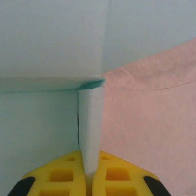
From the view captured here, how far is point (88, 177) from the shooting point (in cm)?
6.9

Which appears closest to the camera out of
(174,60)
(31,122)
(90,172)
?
(90,172)

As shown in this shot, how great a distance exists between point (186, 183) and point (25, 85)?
0.151 meters

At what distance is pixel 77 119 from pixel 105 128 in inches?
0.82

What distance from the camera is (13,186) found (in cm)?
8.8

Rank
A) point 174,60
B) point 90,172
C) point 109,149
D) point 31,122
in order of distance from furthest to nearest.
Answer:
1. point 174,60
2. point 109,149
3. point 31,122
4. point 90,172

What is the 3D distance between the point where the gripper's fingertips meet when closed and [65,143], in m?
0.018

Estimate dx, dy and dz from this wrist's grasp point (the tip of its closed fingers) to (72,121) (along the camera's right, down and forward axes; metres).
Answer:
(-0.010, -0.021, 0.007)

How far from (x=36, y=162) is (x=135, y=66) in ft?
0.299

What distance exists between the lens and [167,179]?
5.26 inches

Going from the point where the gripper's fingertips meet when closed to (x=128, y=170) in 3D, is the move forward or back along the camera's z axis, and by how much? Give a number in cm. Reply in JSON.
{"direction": "back", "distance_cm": 2.3}

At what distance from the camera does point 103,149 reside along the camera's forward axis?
4.31 inches

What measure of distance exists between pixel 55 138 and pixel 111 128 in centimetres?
3.9

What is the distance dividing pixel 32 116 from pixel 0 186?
0.043 meters

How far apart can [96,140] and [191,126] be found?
107 millimetres

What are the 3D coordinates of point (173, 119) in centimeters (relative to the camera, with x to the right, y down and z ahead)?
(6.1, 1.8, 13.4)

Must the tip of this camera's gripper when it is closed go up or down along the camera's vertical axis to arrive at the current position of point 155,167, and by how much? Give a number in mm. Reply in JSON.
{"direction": "down", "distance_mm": 19}

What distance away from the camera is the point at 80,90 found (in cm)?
9.2

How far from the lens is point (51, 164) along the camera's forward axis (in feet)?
0.240

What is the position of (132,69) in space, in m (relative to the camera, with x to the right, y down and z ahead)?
(0.024, -0.020, 0.116)

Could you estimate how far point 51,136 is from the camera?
9.5 cm

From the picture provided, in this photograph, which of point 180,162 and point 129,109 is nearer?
point 129,109

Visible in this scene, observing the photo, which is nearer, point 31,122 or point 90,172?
point 90,172

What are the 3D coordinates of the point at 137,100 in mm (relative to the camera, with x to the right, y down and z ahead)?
(29, 2, 119)

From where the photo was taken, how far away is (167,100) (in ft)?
0.427

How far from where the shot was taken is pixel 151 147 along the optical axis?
12.6 centimetres

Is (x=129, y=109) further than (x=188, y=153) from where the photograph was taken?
No
